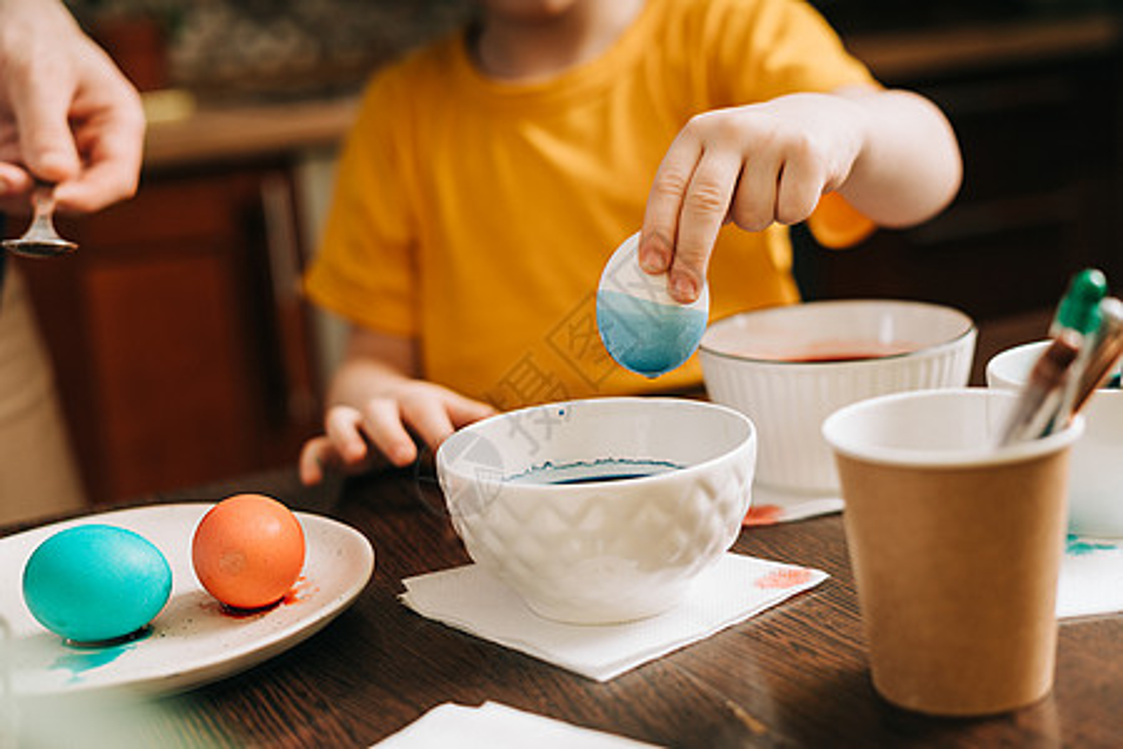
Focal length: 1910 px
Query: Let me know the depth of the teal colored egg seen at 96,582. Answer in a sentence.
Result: The teal colored egg seen at 96,582 has a depth from the camera of 70.8 centimeters.
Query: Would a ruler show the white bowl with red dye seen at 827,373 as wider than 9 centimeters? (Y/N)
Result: Y
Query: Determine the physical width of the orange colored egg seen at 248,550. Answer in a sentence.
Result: Side to side, the width of the orange colored egg seen at 248,550 is about 4.4 centimeters.
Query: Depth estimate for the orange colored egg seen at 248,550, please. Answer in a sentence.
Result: The camera sees the orange colored egg seen at 248,550 at a depth of 73.0 centimeters.
